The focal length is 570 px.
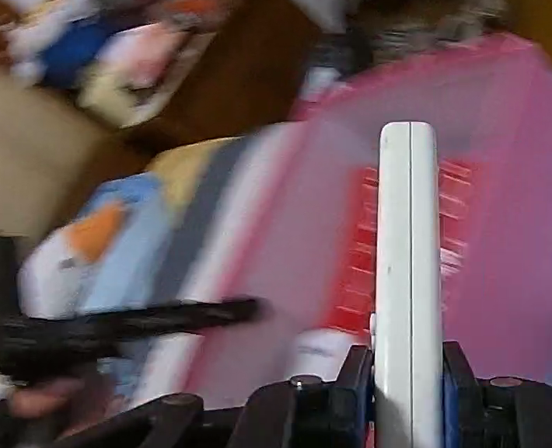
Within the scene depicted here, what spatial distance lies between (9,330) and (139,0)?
1.200 meters

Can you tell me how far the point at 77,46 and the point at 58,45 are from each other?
0.042m

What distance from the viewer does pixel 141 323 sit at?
13.68 inches

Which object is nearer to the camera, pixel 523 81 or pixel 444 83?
pixel 523 81

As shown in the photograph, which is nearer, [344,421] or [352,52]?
[344,421]

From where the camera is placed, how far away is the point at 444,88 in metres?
0.352

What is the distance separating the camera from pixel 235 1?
118.7 centimetres

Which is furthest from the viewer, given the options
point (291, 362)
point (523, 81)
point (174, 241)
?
point (174, 241)

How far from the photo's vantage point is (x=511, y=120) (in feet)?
0.921

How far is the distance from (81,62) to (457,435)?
48.76 inches

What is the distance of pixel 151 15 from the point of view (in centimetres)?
134.7

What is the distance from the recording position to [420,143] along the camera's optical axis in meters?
0.146

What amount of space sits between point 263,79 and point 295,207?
2.689 ft

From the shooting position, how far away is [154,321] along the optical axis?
0.354 meters

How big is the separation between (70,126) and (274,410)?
4.072 ft

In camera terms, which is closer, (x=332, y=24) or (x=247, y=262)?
(x=247, y=262)

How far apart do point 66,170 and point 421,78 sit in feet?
3.320

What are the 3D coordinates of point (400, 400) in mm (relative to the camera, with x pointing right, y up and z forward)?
(26, -38, 117)

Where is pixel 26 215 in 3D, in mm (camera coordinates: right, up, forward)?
(-536, 19, 1160)

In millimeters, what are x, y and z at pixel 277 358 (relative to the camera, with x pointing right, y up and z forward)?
(0, -102, 438)

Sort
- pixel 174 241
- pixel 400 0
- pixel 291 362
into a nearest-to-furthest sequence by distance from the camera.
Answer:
pixel 291 362 < pixel 174 241 < pixel 400 0

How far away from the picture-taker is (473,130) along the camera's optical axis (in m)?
0.372

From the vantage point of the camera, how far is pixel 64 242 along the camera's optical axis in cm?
91.7
